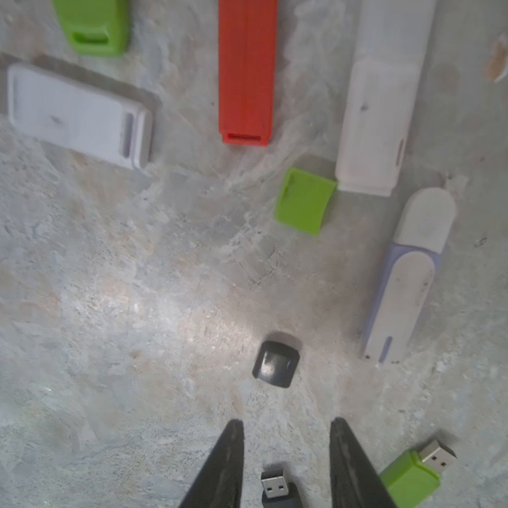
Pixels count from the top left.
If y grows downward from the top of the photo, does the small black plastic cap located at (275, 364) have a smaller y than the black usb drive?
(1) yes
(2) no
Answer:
(1) yes
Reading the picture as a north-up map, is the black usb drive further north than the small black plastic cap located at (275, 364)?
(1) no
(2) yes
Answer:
(1) no
